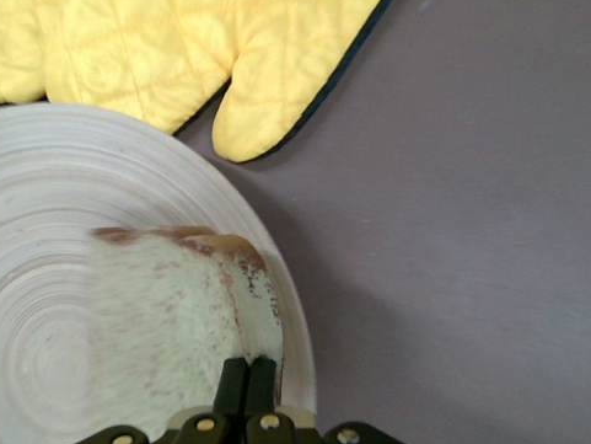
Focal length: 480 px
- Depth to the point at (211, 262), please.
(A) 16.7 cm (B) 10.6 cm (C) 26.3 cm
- A
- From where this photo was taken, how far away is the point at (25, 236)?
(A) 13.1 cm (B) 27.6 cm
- B
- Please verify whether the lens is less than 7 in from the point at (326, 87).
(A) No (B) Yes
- A
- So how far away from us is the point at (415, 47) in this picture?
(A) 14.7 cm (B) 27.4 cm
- B
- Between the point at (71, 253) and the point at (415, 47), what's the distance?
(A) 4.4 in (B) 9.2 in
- B
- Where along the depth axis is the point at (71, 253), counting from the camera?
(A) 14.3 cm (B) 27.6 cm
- B
